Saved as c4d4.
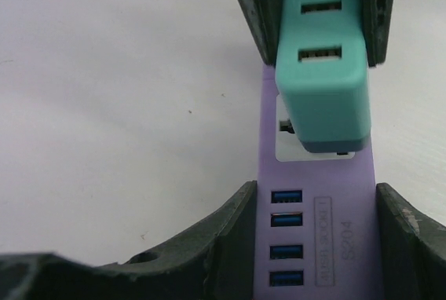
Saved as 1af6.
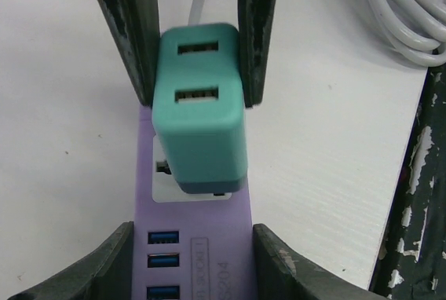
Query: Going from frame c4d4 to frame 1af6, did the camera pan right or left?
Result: Right
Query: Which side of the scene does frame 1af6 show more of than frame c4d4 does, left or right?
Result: Right
